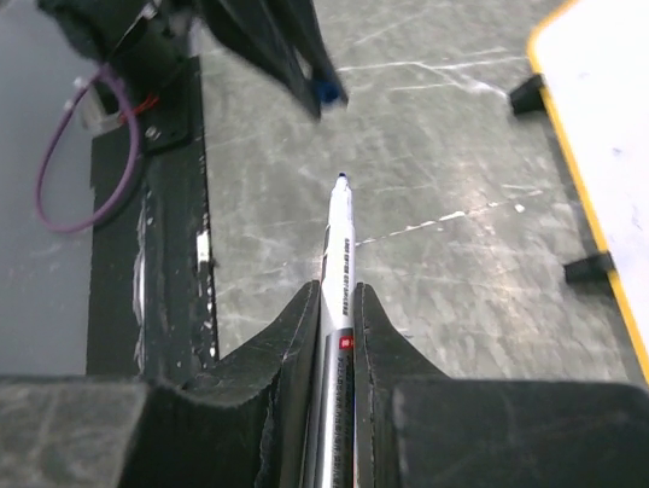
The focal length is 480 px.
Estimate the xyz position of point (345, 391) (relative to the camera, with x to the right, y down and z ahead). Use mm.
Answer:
(5, 35, 114)

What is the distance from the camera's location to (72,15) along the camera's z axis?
0.397 m

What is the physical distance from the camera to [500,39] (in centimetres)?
41.5

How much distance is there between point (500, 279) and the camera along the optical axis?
33.6 centimetres

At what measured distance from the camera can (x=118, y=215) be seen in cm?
46.4

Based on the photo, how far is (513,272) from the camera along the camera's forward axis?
0.335 m

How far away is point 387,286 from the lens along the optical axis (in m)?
0.360

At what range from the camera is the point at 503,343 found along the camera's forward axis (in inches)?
12.55

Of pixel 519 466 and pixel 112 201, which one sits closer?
pixel 519 466

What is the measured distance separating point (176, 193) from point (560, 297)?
0.343 m

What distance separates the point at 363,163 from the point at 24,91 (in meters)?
0.448

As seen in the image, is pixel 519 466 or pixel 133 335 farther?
pixel 133 335

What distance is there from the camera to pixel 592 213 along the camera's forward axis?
1.009 feet

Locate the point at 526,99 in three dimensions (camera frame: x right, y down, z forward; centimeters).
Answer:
(15.9, -11.4, 36.1)

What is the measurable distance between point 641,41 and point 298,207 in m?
0.280

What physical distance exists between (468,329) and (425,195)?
0.372 feet

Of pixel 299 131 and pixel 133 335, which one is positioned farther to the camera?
pixel 299 131

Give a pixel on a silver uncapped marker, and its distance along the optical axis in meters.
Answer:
[338, 245], 0.149 meters
